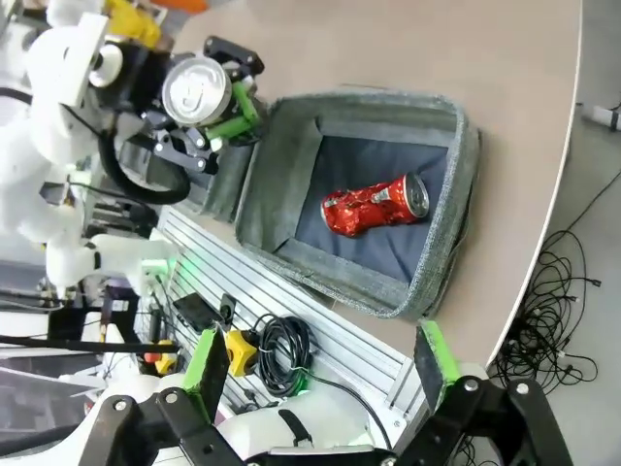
- the held can at [197, 89] depth estimate: 25 cm
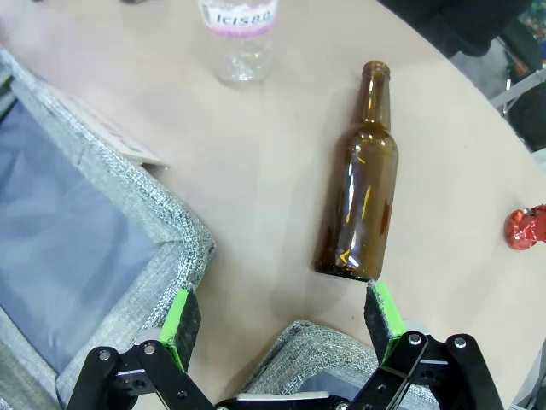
- point [258, 355] depth estimate: 24 cm
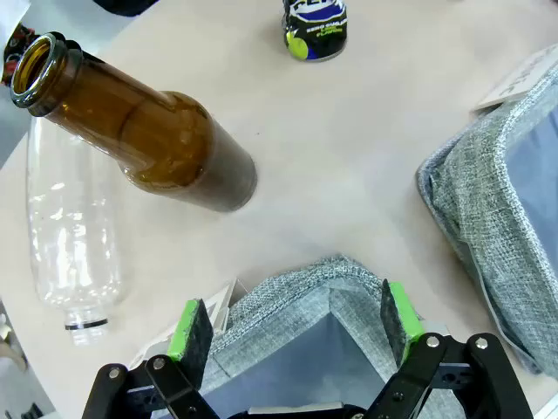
- the upright brown bottle at [166, 144] depth estimate: 13 cm
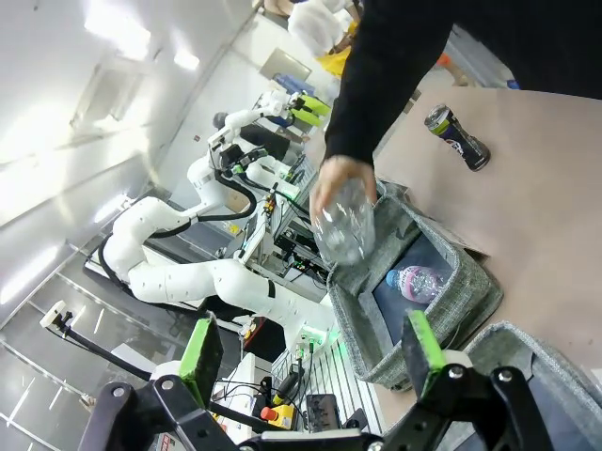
- point [73, 36] depth estimate: 169 cm
